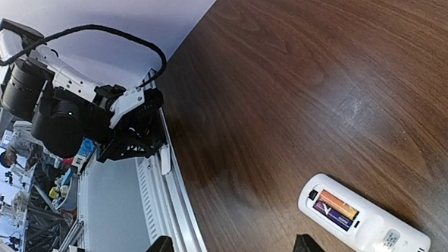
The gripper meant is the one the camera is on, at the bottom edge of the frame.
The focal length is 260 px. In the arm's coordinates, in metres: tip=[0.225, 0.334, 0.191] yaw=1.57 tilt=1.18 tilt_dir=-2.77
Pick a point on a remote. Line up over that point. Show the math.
Remote: at (361, 228)
Spot straight below the gripper: (354, 248)
Offset right in the image ≈ 0.011 m
Offset up in the image ≈ 0.016 m
Image right, in the arm's axes = (cos(yaw), sin(yaw)) = (cos(1.57), sin(1.57)) = (0.001, 1.000)
Image up, in the arm's axes = (-sin(yaw), cos(yaw)) = (-1.000, 0.001)
Move = offset right * image right + offset up * image up = 0.011 * (0.001, 1.000) + 0.016 * (-1.000, 0.001) = (-0.016, 0.011) m
Goal = tip + move = (0.225, 0.334) + (-0.016, 0.011) = (0.209, 0.345) m
Length of the move = sqrt((-0.016)^2 + 0.011^2) = 0.019 m
Lined up already (within 0.02 m)? 0.019 < 0.02, so yes
